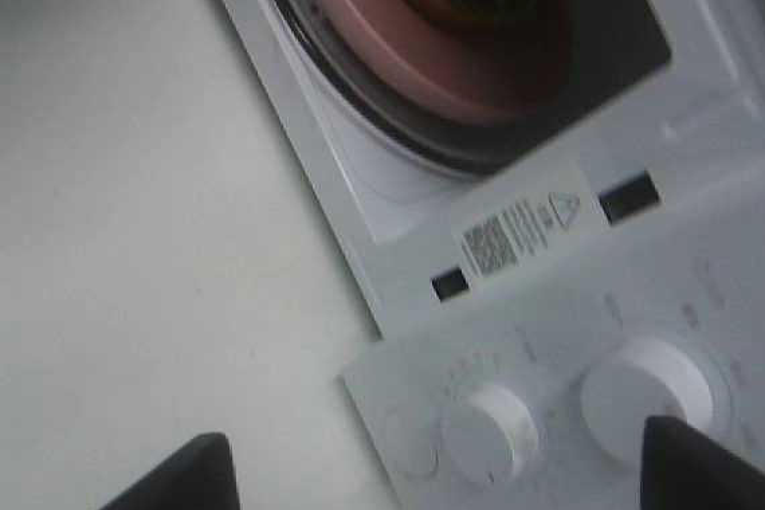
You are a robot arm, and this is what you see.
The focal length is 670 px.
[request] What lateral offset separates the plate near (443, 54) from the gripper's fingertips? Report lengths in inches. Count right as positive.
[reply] 0.5
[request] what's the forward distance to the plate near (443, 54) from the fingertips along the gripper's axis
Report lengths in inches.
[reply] 11.7
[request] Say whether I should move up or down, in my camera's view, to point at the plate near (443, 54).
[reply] up
